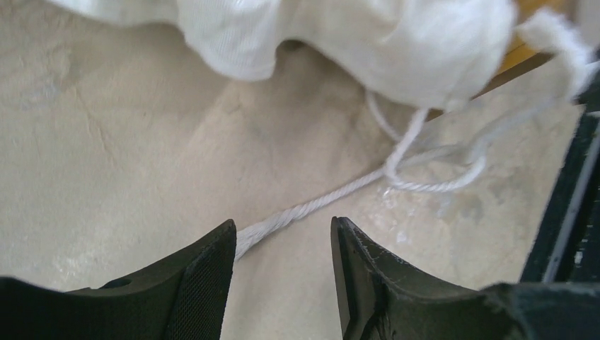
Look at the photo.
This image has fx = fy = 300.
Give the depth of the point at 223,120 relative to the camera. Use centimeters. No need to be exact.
21 cm.
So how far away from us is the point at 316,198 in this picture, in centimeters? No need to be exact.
21 cm.
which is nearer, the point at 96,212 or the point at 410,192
The point at 96,212.
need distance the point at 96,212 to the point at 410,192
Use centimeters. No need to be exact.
21 cm.
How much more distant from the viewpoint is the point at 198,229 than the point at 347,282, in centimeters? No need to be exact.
7 cm.
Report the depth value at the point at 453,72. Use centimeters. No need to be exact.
13 cm.
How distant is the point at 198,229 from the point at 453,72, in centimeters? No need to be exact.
17 cm.
